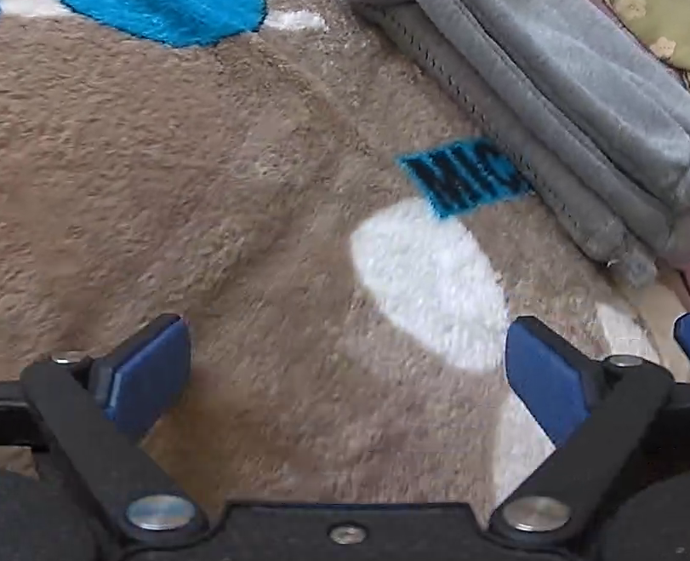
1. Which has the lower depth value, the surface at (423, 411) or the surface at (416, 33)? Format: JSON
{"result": "surface at (423, 411)"}
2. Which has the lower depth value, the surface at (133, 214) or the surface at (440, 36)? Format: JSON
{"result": "surface at (133, 214)"}
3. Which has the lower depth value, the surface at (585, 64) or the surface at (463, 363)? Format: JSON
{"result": "surface at (463, 363)"}
